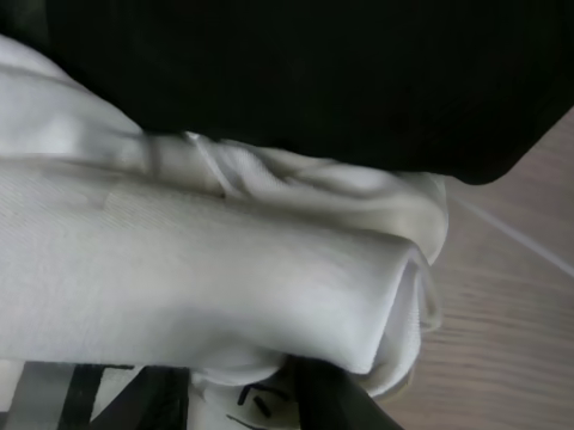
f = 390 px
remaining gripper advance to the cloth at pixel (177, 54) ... 11 millimetres.
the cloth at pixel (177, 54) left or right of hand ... Left.
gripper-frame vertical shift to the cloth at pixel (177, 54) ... Up 68 millimetres.
